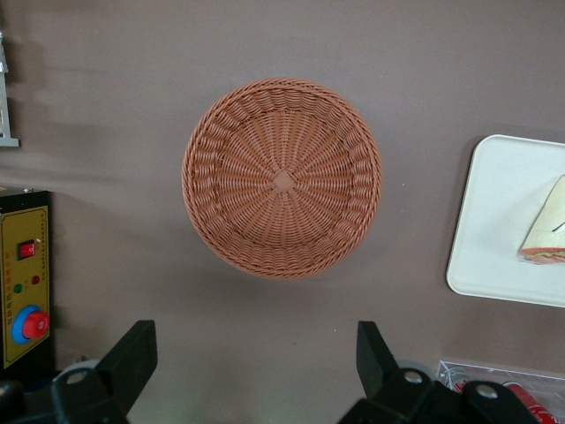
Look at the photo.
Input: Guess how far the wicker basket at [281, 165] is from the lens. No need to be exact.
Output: 54 centimeters, roughly.
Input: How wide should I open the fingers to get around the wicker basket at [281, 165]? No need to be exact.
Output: Probably around 29 centimeters.
